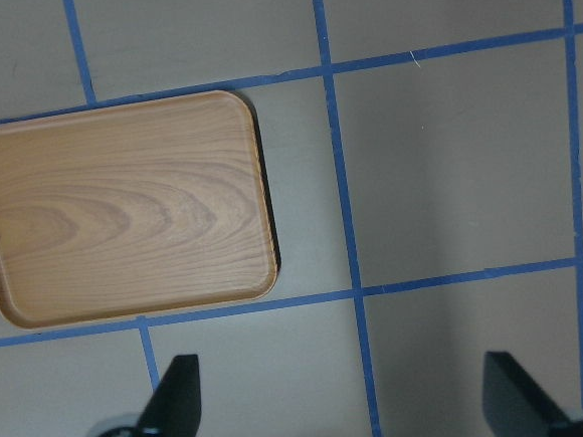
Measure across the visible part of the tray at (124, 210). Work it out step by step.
Actual span ~ 22.4 cm
Edges: (107, 108), (137, 313)
Span in pixels = sqrt((137 - 107)**2 + (313 - 108)**2) = 207 px
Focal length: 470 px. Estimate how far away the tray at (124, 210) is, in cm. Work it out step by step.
Depth = focal length * actual span / span in pixels = 470 * 22.4 / 207 = 50.9 cm
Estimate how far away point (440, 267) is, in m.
0.51
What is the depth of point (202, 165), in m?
0.48
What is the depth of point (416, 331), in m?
0.52
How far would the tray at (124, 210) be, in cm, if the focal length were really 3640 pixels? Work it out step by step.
Depth = focal length * actual span / span in pixels = 3640 * 22.4 / 207 = 393.9 cm
